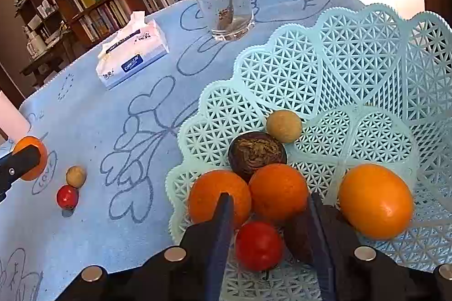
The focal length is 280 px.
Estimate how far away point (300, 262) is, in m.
0.14
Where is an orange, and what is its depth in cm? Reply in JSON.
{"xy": [375, 199], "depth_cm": 12.7}
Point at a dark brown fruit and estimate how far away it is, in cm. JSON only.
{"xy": [253, 150], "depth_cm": 18.8}
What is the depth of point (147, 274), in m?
0.07
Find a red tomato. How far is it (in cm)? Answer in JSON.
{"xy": [259, 243], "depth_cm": 13.5}
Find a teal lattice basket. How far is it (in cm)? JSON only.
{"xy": [390, 90], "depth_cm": 19.2}
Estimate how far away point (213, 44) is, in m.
0.39
